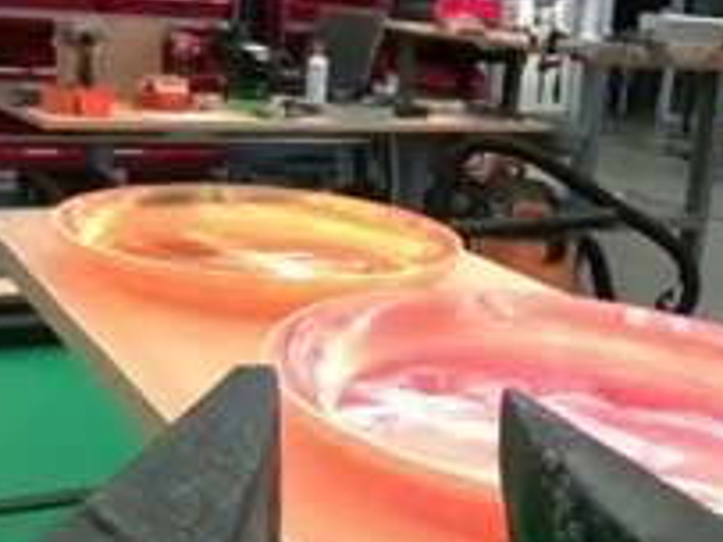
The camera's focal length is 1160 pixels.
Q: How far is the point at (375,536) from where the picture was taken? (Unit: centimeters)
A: 24.9 cm
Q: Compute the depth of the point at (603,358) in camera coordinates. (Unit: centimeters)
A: 35.1 cm
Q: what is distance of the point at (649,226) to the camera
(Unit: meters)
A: 3.482 m
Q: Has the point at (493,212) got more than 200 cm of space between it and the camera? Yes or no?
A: yes
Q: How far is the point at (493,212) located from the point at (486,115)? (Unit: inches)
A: 15.1 in
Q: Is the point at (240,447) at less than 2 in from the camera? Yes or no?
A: no
